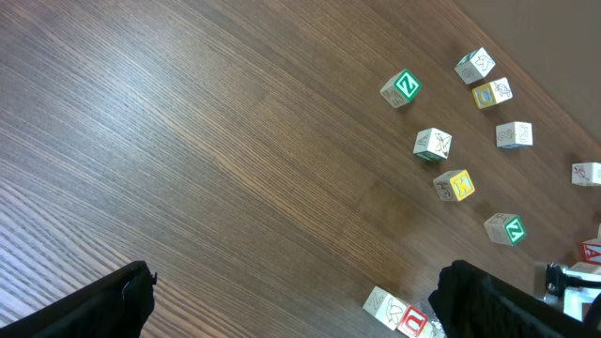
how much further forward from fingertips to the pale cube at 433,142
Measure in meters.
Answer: ~0.270 m
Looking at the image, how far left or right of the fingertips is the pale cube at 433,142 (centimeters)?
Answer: right 15.9 cm
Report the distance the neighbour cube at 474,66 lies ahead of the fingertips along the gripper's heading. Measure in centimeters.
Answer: ~34.1 cm
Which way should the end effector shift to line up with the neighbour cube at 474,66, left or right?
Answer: right
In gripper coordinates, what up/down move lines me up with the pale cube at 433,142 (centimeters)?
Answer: down 5.8 cm
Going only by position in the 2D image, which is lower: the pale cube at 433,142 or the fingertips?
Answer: the fingertips
